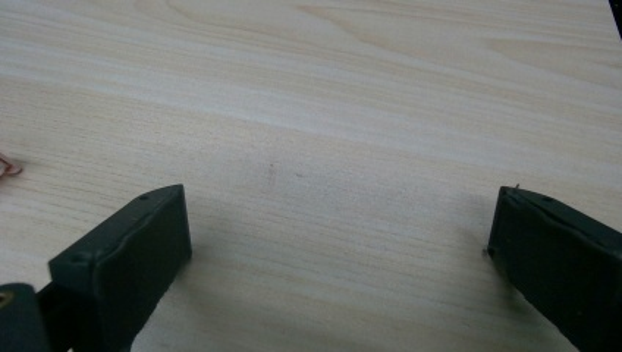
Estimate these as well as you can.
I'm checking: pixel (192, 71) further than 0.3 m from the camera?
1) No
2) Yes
1
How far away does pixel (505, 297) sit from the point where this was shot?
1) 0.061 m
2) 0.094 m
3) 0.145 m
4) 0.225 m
2
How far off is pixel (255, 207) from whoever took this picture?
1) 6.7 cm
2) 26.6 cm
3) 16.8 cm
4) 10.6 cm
4
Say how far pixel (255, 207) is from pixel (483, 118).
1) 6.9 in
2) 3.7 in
2
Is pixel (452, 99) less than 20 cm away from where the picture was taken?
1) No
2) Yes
2
